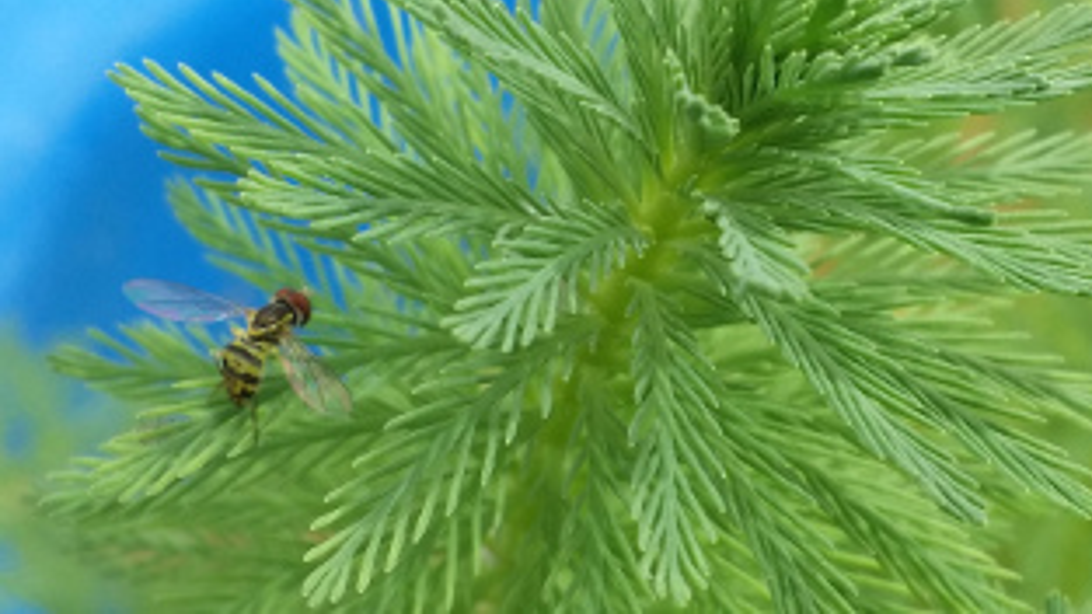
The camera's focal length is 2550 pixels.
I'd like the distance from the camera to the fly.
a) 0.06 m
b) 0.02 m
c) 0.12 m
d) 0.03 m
c
